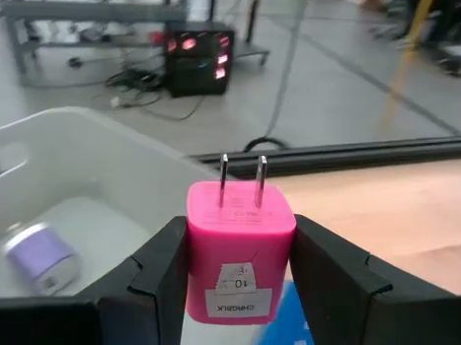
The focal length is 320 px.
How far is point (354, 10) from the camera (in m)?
5.386
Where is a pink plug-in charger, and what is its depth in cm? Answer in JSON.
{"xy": [240, 217], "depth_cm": 9.8}
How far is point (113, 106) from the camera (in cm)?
216.8
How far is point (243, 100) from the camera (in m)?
2.455
